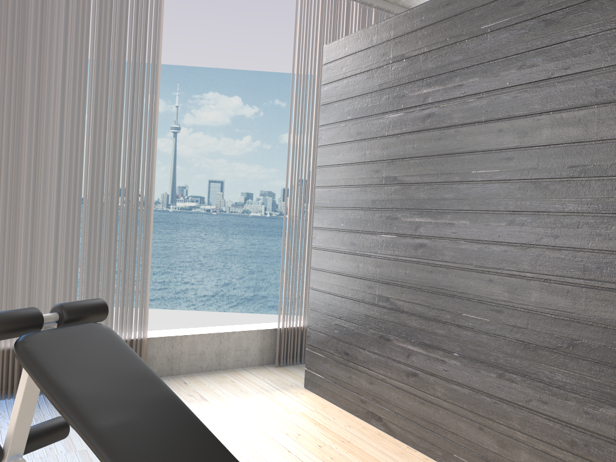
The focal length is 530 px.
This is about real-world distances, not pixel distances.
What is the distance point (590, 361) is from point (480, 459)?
670mm

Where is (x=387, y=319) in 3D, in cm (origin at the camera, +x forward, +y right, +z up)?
(273, 41, -45)

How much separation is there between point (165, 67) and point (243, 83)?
4.73 meters

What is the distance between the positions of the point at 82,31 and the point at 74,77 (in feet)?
0.88

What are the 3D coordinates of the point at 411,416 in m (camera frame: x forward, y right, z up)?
(2.56, 0.50, -0.89)

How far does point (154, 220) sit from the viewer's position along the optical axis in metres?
32.1

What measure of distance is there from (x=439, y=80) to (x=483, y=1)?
37cm

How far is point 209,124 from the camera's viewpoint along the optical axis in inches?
1264

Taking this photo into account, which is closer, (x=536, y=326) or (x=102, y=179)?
(x=536, y=326)

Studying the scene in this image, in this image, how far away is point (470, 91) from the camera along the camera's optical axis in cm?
233

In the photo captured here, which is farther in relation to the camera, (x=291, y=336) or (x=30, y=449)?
(x=291, y=336)

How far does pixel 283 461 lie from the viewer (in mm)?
2328

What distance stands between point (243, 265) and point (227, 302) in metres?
2.48

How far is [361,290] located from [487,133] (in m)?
1.10

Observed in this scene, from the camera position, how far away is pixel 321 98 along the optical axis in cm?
331

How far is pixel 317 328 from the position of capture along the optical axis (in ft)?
10.7

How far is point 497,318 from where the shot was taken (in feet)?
7.12

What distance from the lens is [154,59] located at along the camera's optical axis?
10.6ft

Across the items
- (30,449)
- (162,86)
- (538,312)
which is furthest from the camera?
(162,86)

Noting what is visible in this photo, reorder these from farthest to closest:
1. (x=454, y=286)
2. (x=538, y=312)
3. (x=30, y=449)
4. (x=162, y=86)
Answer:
(x=162, y=86) > (x=454, y=286) > (x=538, y=312) > (x=30, y=449)

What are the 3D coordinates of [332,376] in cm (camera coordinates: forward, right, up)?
(311, 14, -85)

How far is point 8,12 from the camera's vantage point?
279 cm

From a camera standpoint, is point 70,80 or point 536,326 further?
point 70,80
